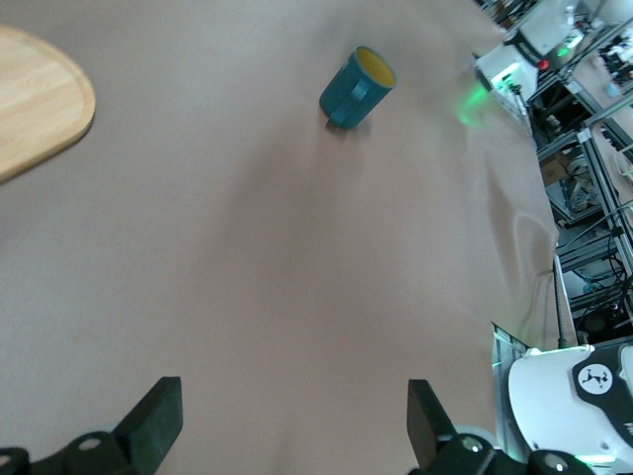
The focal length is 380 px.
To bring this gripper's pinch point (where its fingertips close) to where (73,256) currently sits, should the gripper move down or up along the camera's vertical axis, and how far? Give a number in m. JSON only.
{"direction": "up", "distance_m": 0.050}

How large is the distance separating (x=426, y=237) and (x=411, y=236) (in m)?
0.04

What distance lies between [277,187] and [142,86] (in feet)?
0.61

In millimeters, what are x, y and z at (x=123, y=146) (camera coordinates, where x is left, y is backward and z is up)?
(194, -376, 94)

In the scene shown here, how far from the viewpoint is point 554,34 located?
1.07 m

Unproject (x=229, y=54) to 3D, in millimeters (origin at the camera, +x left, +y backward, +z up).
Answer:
(126, -537, 263)

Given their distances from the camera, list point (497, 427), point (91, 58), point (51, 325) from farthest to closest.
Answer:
1. point (497, 427)
2. point (91, 58)
3. point (51, 325)

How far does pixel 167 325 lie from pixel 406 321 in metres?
0.29

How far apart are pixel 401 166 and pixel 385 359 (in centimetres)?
34.8

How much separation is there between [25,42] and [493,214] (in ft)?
2.52

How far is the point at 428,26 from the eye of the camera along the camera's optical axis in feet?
3.71

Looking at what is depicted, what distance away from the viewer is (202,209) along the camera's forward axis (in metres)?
0.39

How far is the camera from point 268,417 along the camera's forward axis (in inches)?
13.13

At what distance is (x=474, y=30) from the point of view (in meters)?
1.43

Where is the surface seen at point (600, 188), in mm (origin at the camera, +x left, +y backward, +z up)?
(-1169, -1579, 222)

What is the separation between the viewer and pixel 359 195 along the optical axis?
0.55 m

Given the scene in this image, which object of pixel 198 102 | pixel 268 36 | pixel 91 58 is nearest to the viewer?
pixel 91 58

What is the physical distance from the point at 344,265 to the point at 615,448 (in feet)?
1.24

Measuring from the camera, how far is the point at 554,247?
0.88 m

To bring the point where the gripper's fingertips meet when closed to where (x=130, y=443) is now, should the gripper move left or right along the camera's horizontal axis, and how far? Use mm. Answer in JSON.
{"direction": "left", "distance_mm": 46}

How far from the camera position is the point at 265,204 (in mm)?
446

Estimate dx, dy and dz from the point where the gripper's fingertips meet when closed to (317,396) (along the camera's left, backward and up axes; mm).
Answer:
(-9, -205, -87)

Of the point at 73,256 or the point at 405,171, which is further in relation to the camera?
the point at 405,171

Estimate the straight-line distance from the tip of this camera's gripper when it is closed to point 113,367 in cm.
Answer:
19.1

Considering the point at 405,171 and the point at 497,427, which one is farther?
the point at 405,171

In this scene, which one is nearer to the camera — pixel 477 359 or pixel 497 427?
pixel 497 427

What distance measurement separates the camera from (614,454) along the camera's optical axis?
1.458 feet
